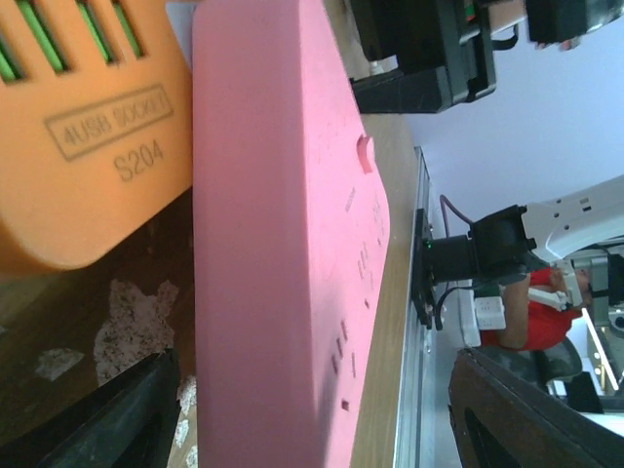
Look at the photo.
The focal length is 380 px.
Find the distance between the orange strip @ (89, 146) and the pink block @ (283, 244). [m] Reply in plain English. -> The estimated distance from the pink block @ (283, 244) to the orange strip @ (89, 146) is 0.040 m.
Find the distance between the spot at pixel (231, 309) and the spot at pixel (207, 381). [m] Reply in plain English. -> The estimated distance from the spot at pixel (207, 381) to the spot at pixel (231, 309) is 0.017 m.
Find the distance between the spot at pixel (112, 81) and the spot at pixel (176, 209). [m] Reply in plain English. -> The estimated distance from the spot at pixel (176, 209) to the spot at pixel (112, 81) is 0.068 m.
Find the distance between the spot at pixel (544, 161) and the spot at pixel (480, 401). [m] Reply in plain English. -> The estimated distance from the spot at pixel (480, 401) to the spot at pixel (544, 161) is 0.790 m.
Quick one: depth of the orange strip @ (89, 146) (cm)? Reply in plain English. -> The orange strip @ (89, 146) sits 6.4 cm from the camera.
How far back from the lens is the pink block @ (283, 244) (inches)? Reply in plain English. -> The pink block @ (283, 244) has a depth from the camera of 3.2 in.
